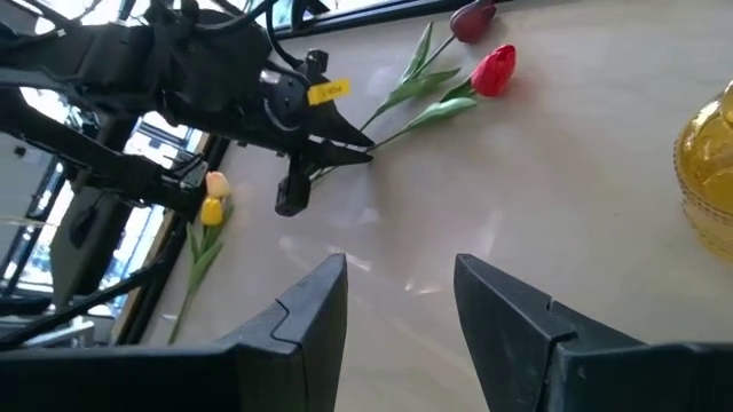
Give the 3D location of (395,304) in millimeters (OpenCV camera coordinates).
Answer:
(21, 93, 347)

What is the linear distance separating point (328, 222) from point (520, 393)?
391mm

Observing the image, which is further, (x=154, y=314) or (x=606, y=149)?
(x=154, y=314)

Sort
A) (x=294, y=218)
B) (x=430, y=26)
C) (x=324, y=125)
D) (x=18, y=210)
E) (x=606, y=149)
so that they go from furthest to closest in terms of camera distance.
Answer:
(x=18, y=210) > (x=294, y=218) > (x=430, y=26) > (x=324, y=125) > (x=606, y=149)

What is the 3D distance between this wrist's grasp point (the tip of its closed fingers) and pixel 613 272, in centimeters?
19.8

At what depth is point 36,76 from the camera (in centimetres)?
32.1

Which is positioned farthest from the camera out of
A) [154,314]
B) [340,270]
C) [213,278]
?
[154,314]

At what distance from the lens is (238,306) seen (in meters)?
0.52

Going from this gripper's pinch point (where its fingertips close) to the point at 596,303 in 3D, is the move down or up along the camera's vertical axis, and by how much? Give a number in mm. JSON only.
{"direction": "down", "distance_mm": 46}

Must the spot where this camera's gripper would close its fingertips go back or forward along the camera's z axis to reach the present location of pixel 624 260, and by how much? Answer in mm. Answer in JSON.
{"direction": "forward", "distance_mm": 130}

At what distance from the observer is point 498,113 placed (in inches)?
13.36

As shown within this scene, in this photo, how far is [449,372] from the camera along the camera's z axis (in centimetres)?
29.1

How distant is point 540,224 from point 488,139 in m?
0.10

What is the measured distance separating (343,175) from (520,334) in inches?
15.89

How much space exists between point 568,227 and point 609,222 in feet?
0.09

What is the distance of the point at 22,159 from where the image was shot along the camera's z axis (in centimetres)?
244.3

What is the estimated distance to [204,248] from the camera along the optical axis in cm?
63.3

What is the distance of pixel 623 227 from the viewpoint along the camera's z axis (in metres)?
0.24

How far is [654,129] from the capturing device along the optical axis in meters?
0.25

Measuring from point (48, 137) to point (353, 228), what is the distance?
17.06 inches

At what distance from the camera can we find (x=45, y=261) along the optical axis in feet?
8.82

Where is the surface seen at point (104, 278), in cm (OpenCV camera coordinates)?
(-73.6, 19.9, 100.2)

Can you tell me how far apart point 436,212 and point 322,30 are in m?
0.43

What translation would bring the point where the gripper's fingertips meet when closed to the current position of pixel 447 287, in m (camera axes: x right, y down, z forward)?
(0.053, 0.052, 0.208)

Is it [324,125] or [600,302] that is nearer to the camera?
[600,302]

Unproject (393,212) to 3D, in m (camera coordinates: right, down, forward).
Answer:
(0.021, 0.007, 0.387)

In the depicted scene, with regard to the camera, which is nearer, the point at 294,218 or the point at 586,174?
the point at 586,174
